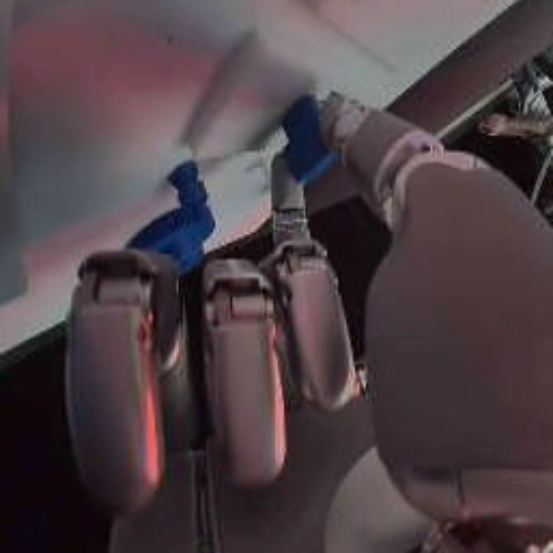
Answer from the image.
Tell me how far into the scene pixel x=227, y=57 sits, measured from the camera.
82mm
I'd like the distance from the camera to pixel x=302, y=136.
118mm
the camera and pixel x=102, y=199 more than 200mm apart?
No
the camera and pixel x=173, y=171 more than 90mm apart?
Yes
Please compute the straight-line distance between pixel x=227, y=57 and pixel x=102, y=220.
85mm
